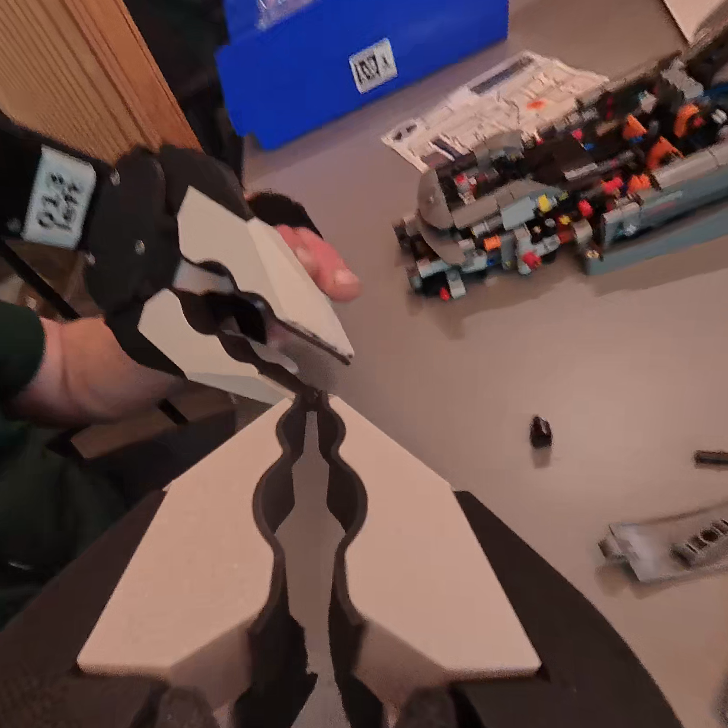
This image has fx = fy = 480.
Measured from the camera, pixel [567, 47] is 49.8 cm away.
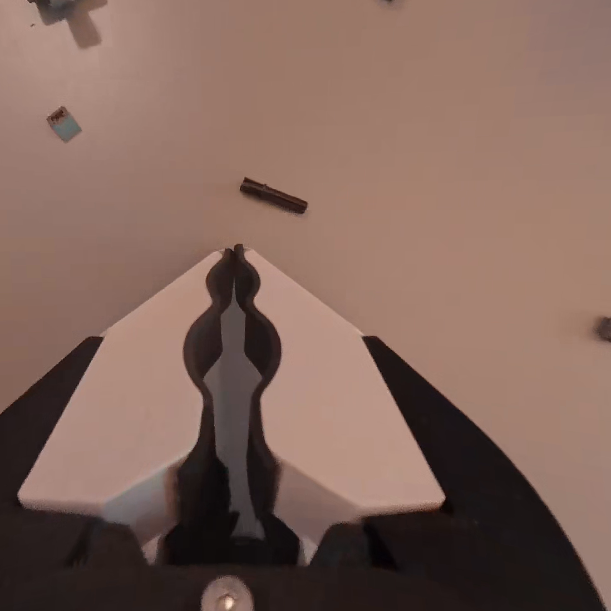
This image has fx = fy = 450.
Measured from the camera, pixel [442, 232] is 16.6 cm away.
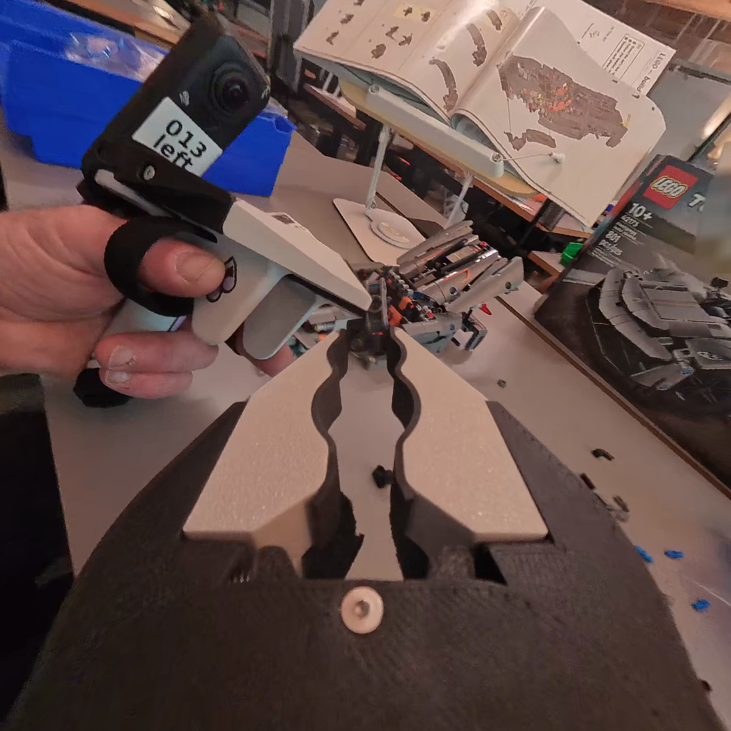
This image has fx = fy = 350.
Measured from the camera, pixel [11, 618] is 30.2 cm away.
